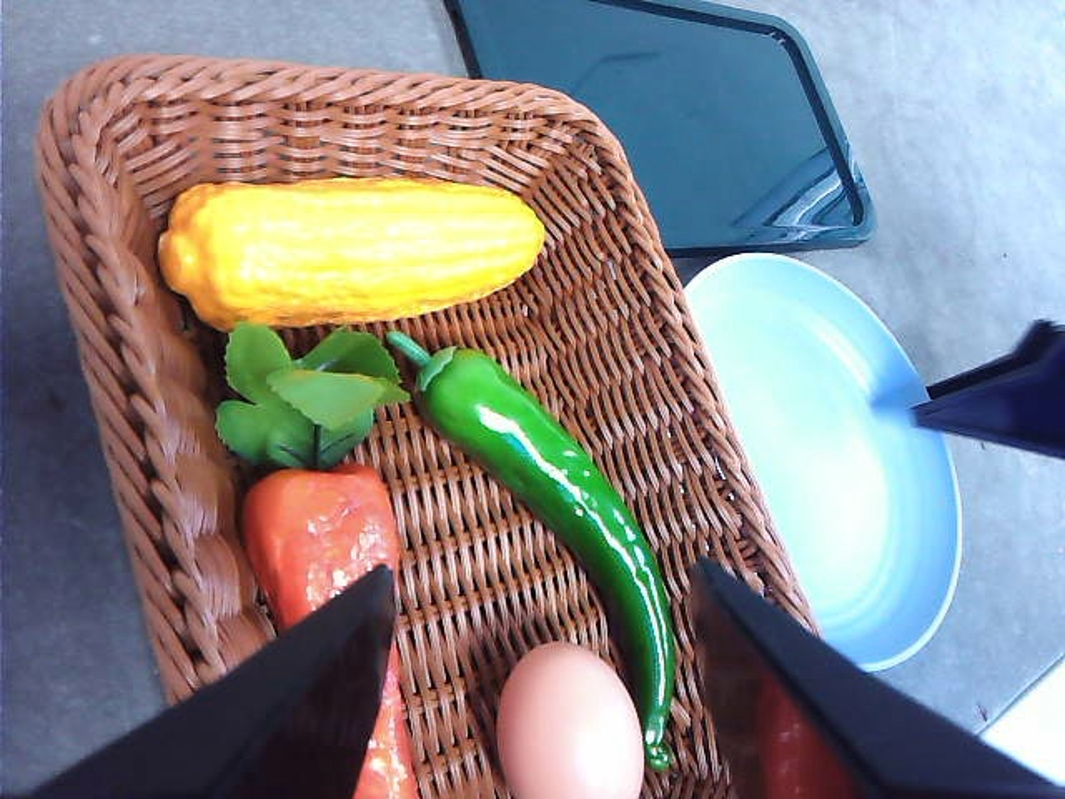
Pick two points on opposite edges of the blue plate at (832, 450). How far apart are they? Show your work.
Real size ≈ 20.6 cm
Edges: (765, 253), (928, 643)
Size in pixels = √((928 − 765)² + (643 − 253)²) = 423 px
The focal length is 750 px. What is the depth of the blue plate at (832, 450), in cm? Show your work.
Distance = focal length × real size / size in pixels = 750 × 20.6 / 423 = 36.5 cm
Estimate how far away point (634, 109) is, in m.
0.405
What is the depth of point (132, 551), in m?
0.170
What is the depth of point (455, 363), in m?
0.251
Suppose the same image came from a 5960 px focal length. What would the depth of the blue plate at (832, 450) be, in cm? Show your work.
Distance = focal length × real size / size in pixels = 5960 × 20.6 / 423 = 290.3 cm
